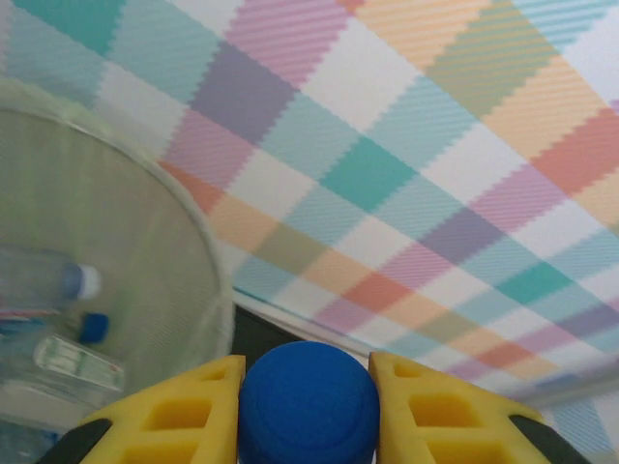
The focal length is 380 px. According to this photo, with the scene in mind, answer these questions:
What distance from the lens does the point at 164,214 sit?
30.6 cm

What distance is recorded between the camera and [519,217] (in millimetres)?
501

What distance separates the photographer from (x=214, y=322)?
25.8cm

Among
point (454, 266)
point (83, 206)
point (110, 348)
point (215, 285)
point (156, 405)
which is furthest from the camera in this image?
point (454, 266)

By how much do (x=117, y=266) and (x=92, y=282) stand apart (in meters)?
0.036

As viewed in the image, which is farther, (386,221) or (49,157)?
(386,221)

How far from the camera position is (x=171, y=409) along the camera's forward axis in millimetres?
71

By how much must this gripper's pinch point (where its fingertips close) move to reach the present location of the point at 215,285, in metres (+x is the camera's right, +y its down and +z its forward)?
(-0.065, 0.003, 0.182)

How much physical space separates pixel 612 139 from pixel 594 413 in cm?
67.8

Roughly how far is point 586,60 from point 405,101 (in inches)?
6.59

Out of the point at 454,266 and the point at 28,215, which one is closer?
the point at 28,215

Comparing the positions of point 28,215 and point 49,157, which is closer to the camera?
point 49,157

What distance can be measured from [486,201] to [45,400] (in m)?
0.509

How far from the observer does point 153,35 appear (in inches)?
14.23

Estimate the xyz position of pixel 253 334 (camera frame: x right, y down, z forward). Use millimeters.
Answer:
(-69, 141, 526)

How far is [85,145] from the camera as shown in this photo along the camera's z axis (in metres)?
0.285

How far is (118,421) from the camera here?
0.205 ft

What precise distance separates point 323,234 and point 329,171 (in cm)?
11.2

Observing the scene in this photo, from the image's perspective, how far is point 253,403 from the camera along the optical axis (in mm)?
79

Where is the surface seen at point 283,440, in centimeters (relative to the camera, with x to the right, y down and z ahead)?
(-0.4, 4.1, 7.4)

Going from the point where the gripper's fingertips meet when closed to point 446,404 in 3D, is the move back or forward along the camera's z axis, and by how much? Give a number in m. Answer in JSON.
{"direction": "back", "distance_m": 0.022}

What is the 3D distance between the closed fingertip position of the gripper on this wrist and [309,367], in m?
0.011

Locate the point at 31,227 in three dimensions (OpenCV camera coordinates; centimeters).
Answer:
(-24.3, -0.5, 33.4)

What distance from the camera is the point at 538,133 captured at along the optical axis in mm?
412

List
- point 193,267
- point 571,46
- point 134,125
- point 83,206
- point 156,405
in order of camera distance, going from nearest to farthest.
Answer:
point 156,405 → point 193,267 → point 83,206 → point 571,46 → point 134,125

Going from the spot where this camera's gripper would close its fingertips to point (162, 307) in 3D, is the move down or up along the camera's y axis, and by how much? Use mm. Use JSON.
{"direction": "down", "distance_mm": 30}

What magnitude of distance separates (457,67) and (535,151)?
0.480ft
